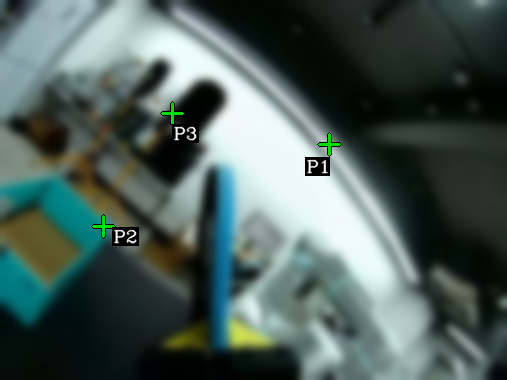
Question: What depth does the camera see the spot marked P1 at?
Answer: Approx. 3.10 m.

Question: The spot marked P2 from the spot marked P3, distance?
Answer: Approx. 1.52 m.

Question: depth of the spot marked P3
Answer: Approx. 1.98 m.

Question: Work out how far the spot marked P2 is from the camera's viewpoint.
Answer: Approx. 0.69 m.

